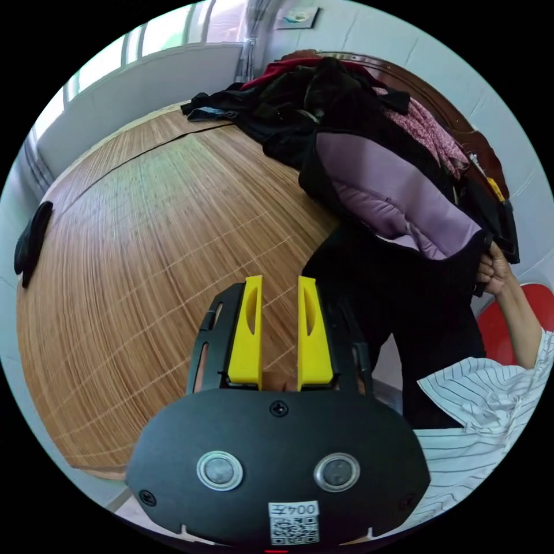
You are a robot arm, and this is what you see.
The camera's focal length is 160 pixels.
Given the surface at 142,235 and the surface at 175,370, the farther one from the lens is the surface at 142,235.
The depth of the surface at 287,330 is 247 millimetres.
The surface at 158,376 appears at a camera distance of 185 millimetres.
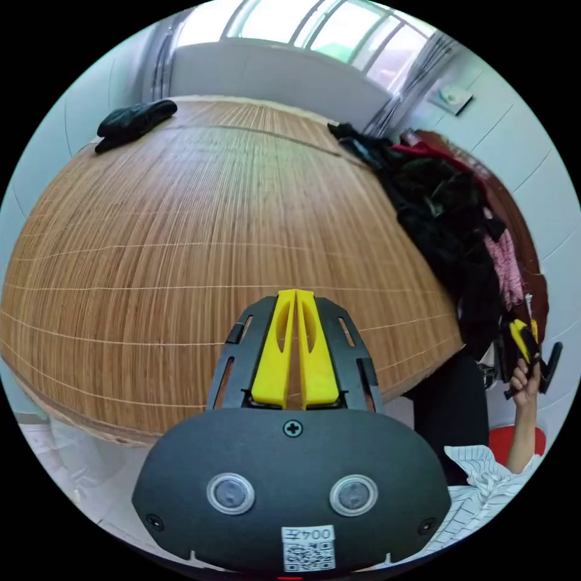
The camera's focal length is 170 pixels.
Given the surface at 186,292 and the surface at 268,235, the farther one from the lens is the surface at 268,235.
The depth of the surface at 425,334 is 348 millimetres.
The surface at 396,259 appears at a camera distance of 416 millimetres.
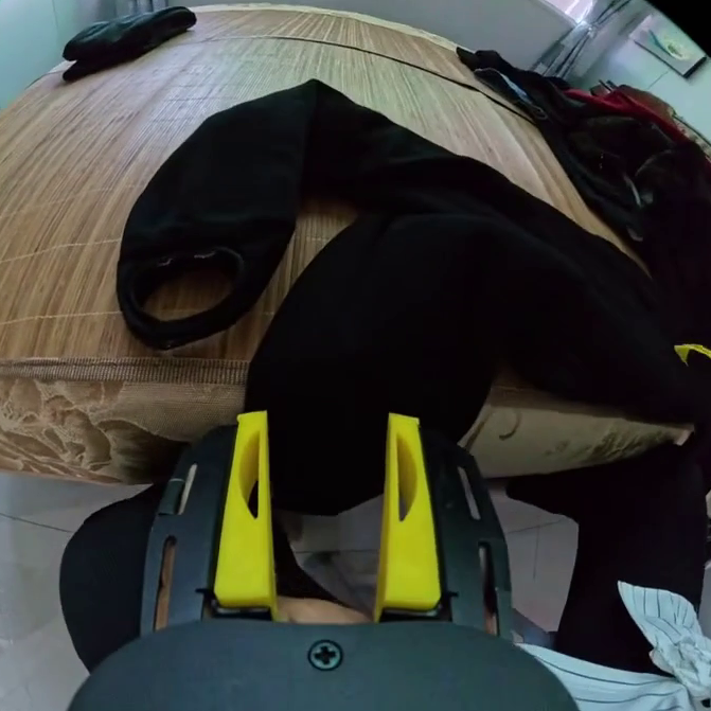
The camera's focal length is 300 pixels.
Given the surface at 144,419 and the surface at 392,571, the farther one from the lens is the surface at 144,419.
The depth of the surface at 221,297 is 210 millimetres.
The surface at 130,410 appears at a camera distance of 188 millimetres.
